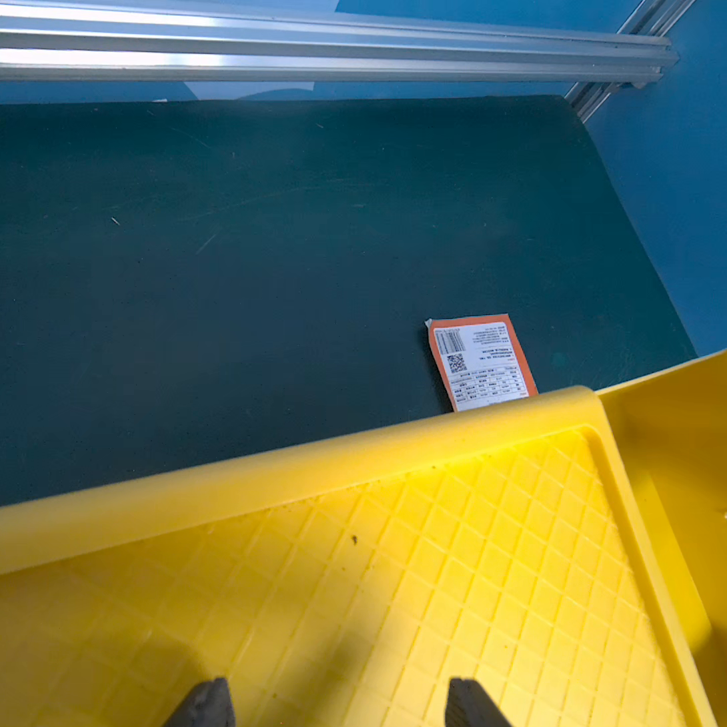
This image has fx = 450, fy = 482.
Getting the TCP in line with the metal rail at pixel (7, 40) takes 0.201 meters left and 0.160 meters up.
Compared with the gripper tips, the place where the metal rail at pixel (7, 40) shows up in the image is higher.
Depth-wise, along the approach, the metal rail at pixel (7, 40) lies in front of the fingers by 0.280 meters.
